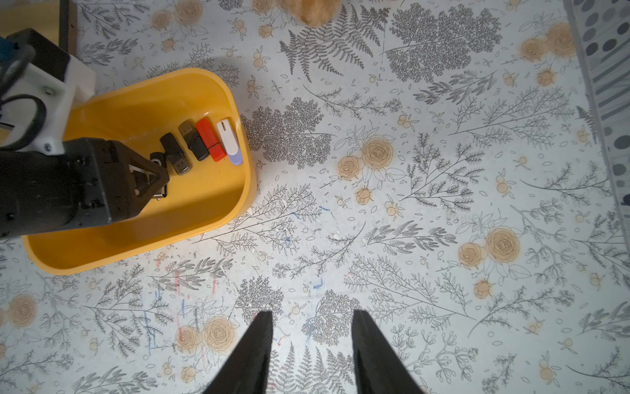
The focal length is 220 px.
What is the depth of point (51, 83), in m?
0.17
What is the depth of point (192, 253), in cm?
28.4
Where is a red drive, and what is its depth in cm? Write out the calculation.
Pixel: (204, 127)
Edges: (200, 120), (220, 159)
Size in the image = sqrt((220 - 200)^2 + (159 - 120)^2) = 44 px
Physical size: about 5.8 cm
Distance from the camera = focal length * physical size / size in the image = 220 * 5.8 / 44 = 29.0 cm
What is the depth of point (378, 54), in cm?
29.8
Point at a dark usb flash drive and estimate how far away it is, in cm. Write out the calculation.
Pixel: (176, 156)
Edges: (163, 135), (185, 172)
Size in the image = sqrt((185 - 163)^2 + (172 - 135)^2) = 43 px
Physical size: about 5.6 cm
Distance from the camera = focal length * physical size / size in the image = 220 * 5.6 / 43 = 28.7 cm
